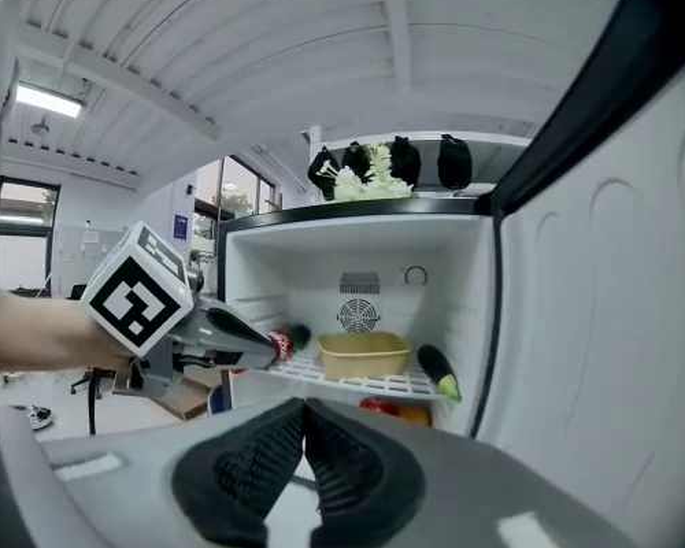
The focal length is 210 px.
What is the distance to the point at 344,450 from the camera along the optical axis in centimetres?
6.7

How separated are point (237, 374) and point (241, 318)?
15.5cm

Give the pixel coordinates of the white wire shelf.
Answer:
(347, 382)

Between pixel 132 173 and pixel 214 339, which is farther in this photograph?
pixel 132 173

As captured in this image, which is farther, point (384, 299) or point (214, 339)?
point (384, 299)

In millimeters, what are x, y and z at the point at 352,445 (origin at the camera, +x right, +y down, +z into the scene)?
(6, 65, 64)

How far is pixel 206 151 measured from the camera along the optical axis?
76.32 inches

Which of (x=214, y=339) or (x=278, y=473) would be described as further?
(x=214, y=339)

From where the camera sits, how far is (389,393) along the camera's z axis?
0.905ft

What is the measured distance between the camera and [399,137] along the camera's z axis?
89.4cm

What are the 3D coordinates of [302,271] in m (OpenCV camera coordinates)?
(-0.096, -0.006, 0.489)

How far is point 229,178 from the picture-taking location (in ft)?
14.803

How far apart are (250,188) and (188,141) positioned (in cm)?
371.5

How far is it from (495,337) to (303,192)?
694.4cm

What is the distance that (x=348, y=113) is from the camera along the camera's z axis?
64.81 inches

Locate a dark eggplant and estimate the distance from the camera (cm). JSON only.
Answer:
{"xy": [437, 371], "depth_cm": 30.3}

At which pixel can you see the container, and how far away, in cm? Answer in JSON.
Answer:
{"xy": [363, 355], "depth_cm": 31.3}

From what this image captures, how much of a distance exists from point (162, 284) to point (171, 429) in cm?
9.9

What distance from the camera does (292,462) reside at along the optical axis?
7.8 cm

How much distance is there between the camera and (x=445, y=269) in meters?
0.386
